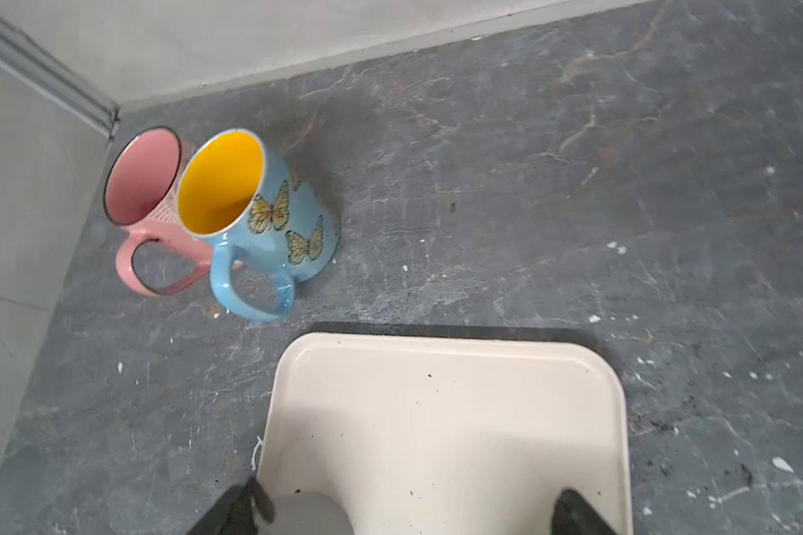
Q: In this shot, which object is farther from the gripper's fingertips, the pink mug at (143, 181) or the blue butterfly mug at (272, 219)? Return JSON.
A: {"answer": "pink mug"}
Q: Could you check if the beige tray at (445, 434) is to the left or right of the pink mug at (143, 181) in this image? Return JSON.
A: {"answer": "right"}
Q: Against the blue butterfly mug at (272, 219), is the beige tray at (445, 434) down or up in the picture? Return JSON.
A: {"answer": "down"}
